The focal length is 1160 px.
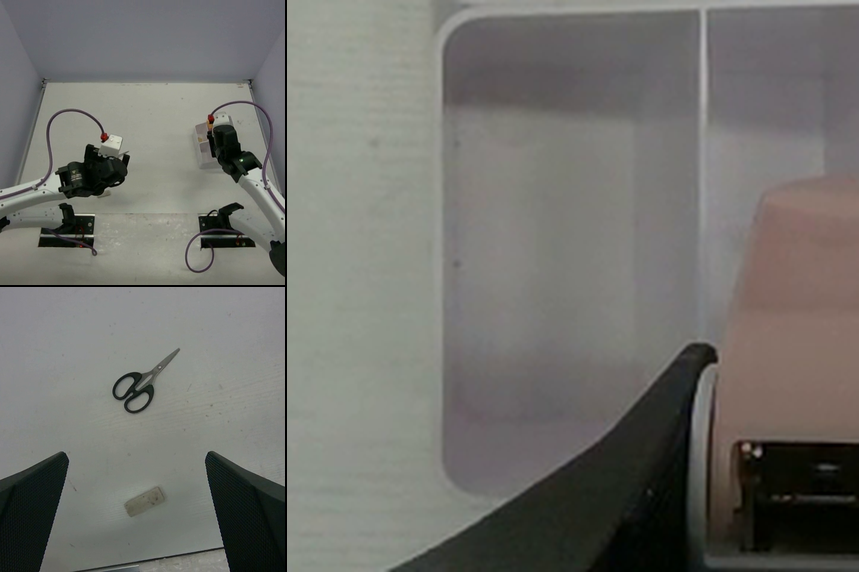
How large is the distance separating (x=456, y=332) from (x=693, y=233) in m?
0.10

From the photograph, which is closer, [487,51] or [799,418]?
[799,418]

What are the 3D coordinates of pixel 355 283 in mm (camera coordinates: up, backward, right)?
(1, -299, -51)

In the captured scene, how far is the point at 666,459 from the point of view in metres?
0.10

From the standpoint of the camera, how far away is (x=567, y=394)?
0.30 metres

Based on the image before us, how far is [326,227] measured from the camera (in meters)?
0.30

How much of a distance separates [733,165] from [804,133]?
0.068 feet

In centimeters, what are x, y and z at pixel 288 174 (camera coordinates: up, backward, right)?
(2.7, -29.7, -6.6)

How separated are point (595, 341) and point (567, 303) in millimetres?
12

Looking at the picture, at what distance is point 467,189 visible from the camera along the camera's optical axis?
0.974ft

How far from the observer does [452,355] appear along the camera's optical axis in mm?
299

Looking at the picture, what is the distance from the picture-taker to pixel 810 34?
22.6 centimetres

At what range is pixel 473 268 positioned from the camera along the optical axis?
29.8cm

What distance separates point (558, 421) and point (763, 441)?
196 mm

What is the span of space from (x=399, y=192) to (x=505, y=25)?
8.3cm

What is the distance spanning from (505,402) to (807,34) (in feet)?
0.41

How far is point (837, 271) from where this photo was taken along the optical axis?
0.13 metres

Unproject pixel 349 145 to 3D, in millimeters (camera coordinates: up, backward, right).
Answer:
(35, -298, -53)

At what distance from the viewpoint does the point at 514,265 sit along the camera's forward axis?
0.979 ft
